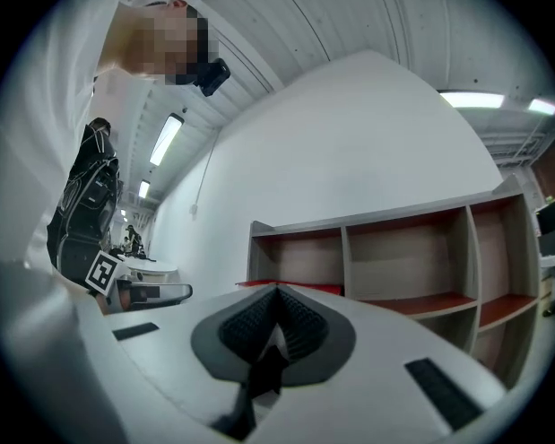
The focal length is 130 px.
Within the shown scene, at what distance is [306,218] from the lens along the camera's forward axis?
0.543m

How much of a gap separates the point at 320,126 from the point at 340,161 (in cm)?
29.3

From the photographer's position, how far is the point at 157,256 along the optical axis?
2.175 meters

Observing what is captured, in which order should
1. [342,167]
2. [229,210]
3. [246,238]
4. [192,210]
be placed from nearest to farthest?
[342,167]
[246,238]
[229,210]
[192,210]

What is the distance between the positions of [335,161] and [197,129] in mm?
2316

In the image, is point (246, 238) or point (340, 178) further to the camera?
point (246, 238)

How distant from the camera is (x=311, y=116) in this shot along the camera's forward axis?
2.296ft

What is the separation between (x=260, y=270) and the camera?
0.490 metres

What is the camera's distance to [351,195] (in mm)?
459

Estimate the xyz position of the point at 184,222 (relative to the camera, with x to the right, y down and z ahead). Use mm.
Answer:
(-1141, 0, 1465)

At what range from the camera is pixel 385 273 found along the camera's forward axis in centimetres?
31.9

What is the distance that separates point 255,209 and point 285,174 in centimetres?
25.1

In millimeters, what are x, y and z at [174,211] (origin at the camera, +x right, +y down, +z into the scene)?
(-1771, -186, 1992)

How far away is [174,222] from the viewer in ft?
5.881

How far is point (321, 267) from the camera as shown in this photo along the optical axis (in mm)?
438

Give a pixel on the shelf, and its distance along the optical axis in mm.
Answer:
(343, 229), 309 mm

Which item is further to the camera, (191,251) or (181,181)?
(181,181)

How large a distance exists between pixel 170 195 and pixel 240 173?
2849 mm
